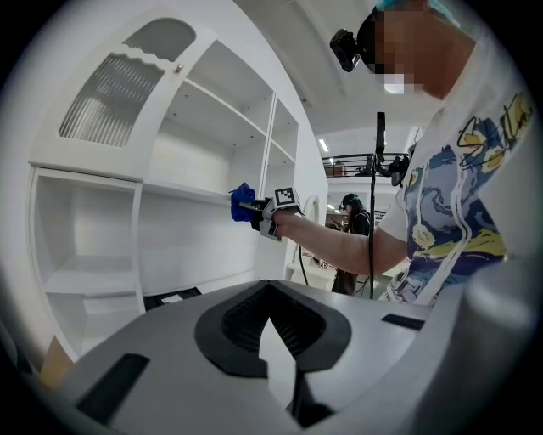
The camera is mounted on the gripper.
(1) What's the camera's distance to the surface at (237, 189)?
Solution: About 15.9 in
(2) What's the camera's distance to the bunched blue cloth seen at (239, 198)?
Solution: About 15.6 in
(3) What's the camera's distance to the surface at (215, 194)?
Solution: About 15.0 in
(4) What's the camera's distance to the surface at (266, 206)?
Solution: About 14.3 in
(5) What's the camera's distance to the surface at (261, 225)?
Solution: About 14.8 in
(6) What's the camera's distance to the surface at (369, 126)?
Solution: About 130.9 in
